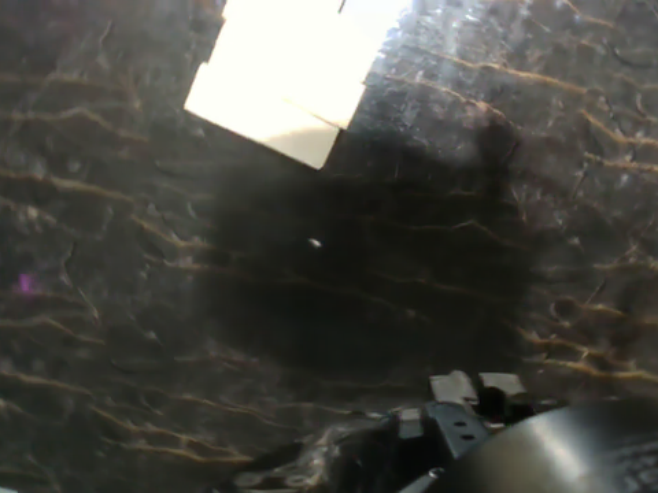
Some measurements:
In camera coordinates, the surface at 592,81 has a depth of 38cm.
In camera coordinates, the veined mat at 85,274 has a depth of 43cm.
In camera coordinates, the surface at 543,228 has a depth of 41cm.
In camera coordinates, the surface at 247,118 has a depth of 32cm.
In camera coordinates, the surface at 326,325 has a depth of 43cm.
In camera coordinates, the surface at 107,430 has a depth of 46cm.
